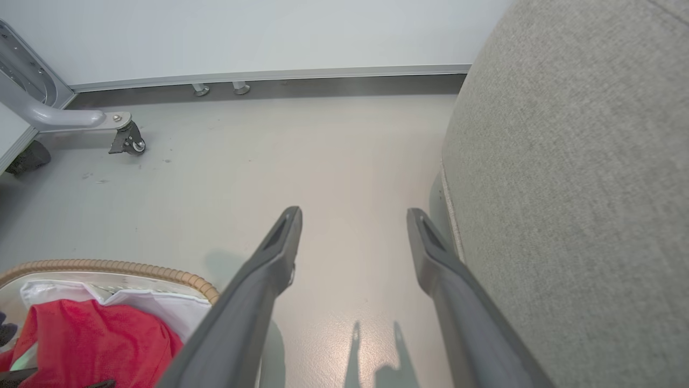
In three-dimensional space, how far apart are the seat at (582,161) and point (386,371)? Use cm. Just the number. Answer: 30.1
Between the seat at (582,161) and the caster at (127,140), which is nearer the lens? Answer: seat
I'd like the distance from the camera to point (354,261). Use cm. Just the number. Answer: 38.6
